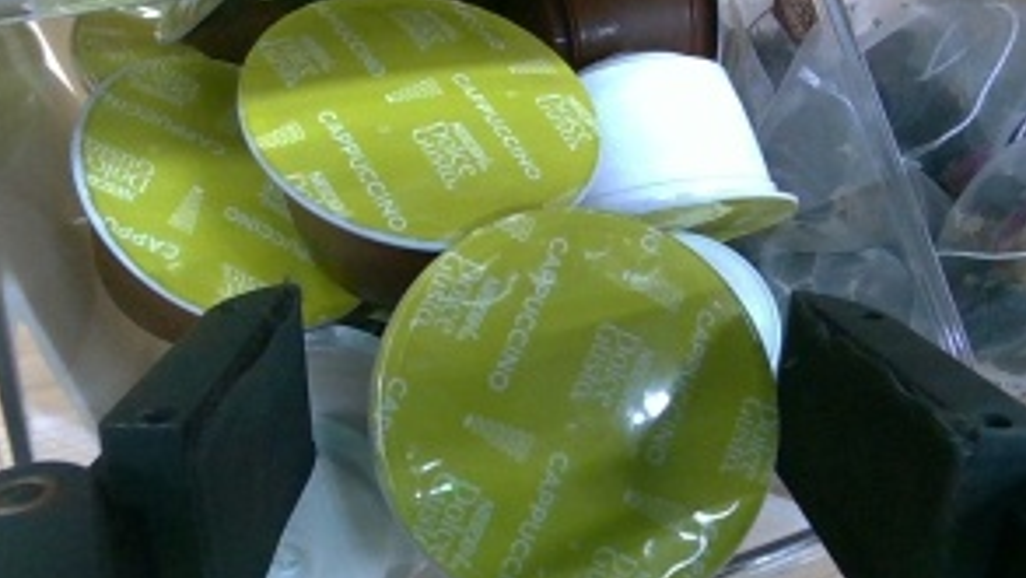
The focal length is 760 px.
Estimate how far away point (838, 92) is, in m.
0.148
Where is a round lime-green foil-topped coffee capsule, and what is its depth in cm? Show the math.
Location: (572, 397)
Endpoints: (372, 418), (775, 418)
Apparent size = 775 − 372 = 403 px
Actual size ≈ 5.2 cm
Distance from the camera = focal length × actual size / apparent size = 760 × 5.2 / 403 = 9.8 cm
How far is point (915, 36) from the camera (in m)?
0.168
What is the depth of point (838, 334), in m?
0.094
